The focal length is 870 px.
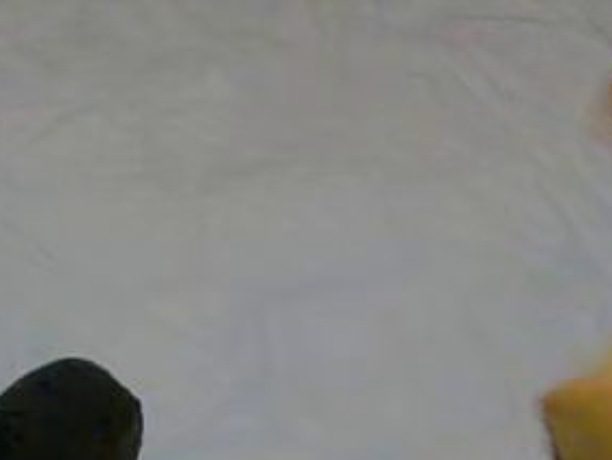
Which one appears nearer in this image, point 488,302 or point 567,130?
point 488,302

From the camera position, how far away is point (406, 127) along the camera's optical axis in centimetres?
60.3

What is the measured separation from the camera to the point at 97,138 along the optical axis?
604 mm

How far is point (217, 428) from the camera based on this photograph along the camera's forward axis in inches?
15.15

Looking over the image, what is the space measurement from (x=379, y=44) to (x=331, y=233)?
0.274 m

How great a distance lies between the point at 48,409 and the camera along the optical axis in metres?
0.088

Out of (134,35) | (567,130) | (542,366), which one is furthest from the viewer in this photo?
(134,35)

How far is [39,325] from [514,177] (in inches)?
11.55

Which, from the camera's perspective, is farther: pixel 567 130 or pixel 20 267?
pixel 567 130

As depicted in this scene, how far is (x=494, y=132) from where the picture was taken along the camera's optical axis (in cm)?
59.3

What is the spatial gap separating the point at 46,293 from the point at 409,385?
0.202 metres

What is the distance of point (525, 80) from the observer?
0.661m

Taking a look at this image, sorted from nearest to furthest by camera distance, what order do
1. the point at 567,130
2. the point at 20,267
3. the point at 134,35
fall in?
1. the point at 20,267
2. the point at 567,130
3. the point at 134,35

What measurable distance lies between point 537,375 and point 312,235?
0.525 feet

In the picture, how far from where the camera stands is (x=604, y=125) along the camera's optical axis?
1.950 ft

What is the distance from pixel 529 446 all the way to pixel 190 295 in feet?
0.638

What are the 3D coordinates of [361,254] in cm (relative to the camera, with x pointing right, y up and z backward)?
(3.1, -1.4, -48.1)

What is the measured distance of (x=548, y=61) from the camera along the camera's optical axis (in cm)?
68.6

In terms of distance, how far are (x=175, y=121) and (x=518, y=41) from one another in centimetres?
29.2

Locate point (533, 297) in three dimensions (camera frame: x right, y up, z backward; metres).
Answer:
(0.118, -0.035, -0.443)

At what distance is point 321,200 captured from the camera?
20.80 inches

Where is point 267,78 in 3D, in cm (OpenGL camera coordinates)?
(-2.8, 11.2, -67.5)

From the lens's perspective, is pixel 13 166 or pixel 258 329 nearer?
pixel 258 329
